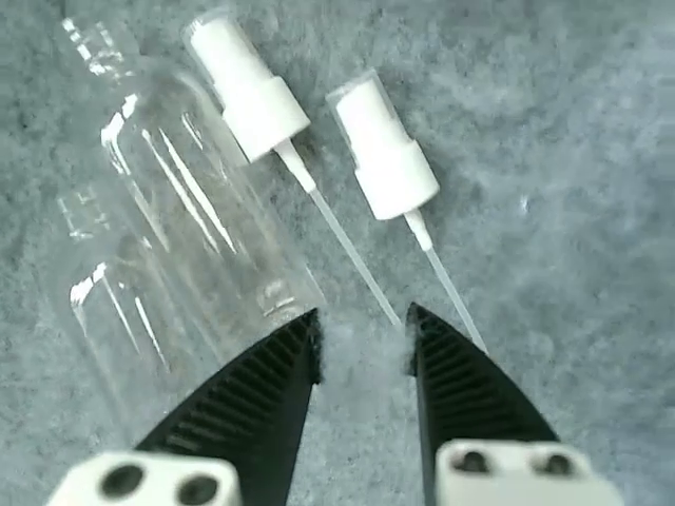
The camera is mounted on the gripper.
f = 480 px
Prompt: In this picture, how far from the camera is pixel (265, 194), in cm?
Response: I'd estimate 17.1 centimeters.

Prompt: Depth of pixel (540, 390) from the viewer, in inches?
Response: It's roughly 7.6 inches from the lens.

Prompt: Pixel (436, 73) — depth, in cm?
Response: Depth: 15.2 centimeters.

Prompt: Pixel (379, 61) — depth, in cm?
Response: The camera is 15.2 centimeters from pixel (379, 61).

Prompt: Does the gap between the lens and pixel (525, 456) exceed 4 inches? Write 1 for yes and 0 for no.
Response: 0

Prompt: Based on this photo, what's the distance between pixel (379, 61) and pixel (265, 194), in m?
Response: About 0.059 meters.

